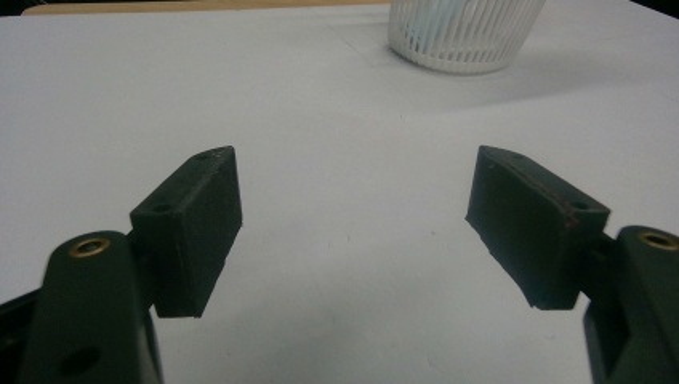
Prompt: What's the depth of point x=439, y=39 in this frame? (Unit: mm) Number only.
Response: 278

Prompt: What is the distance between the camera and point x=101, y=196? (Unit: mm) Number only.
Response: 162

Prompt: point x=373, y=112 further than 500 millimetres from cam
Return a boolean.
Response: False

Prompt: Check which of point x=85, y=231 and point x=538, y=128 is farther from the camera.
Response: point x=538, y=128

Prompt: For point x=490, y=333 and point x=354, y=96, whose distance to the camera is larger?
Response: point x=354, y=96

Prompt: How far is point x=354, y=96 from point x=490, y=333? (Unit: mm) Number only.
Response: 178

